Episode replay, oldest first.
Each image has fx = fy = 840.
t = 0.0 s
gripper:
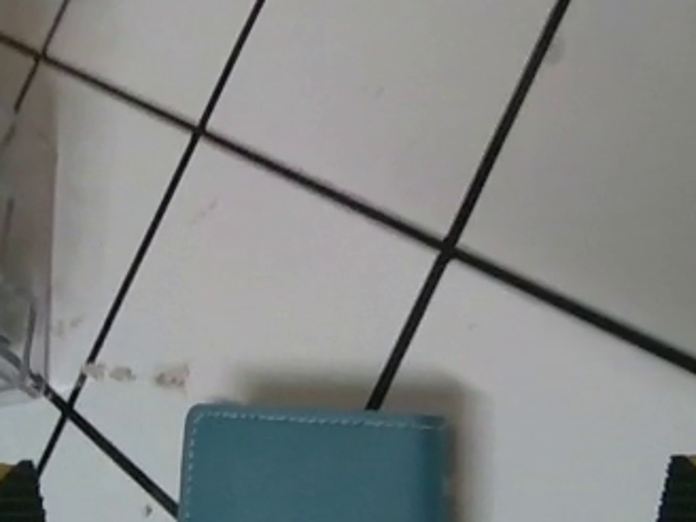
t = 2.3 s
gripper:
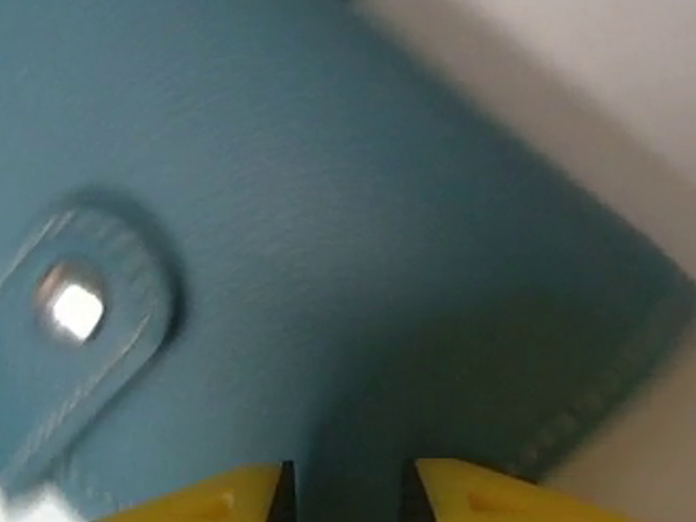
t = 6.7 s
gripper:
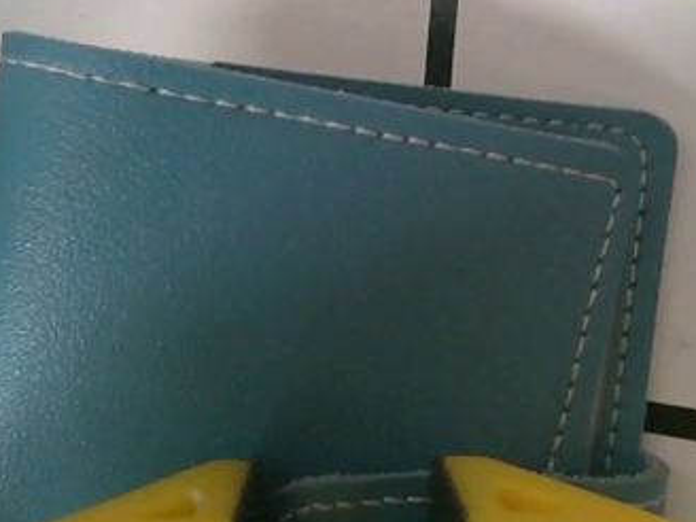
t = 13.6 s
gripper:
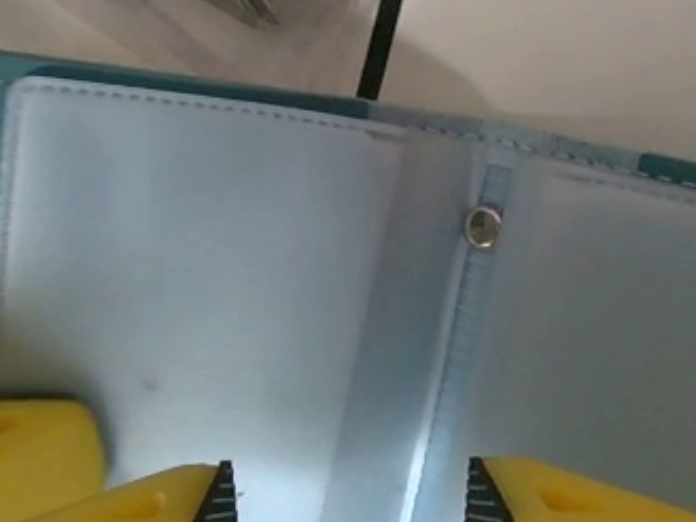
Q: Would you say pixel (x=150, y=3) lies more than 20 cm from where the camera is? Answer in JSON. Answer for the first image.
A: {"answer": true}
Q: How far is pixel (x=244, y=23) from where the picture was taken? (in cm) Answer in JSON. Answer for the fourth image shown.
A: {"answer_cm": 14.2}
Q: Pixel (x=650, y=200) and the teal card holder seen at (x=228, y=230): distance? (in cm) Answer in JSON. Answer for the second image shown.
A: {"answer_cm": 4.6}
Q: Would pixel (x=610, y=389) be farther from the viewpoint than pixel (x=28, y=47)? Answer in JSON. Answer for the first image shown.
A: {"answer": false}
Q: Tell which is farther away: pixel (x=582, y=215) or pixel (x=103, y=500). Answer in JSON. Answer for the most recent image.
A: {"answer": "pixel (x=582, y=215)"}
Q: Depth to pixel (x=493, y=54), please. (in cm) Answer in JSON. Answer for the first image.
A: {"answer_cm": 21.6}
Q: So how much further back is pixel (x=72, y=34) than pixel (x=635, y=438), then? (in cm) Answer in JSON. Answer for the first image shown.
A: {"answer_cm": 13.4}
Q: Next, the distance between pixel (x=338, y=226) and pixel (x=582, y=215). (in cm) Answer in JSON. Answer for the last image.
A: {"answer_cm": 3.3}
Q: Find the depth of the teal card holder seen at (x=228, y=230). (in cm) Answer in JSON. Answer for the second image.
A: {"answer_cm": 9.1}
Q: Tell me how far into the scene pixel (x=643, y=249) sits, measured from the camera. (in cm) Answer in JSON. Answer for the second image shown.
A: {"answer_cm": 8.3}
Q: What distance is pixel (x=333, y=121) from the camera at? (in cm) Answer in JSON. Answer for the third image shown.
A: {"answer_cm": 8.8}
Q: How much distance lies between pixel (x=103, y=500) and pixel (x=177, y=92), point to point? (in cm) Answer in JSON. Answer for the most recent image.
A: {"answer_cm": 5.1}
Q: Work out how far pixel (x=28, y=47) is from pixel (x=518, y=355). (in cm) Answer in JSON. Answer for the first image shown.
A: {"answer_cm": 24.0}
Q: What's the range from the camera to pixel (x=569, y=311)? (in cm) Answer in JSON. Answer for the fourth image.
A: {"answer_cm": 11.5}
